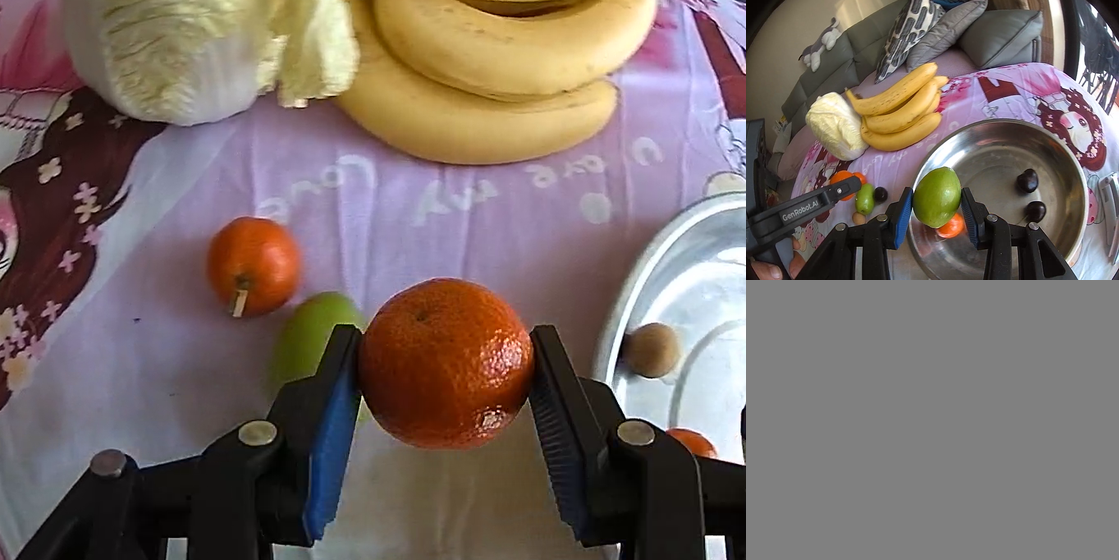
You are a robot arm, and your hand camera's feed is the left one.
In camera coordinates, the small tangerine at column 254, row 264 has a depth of 0.17 metres.
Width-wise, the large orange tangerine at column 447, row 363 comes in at 0.04 metres.
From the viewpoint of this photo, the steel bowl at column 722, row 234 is 0.23 metres away.
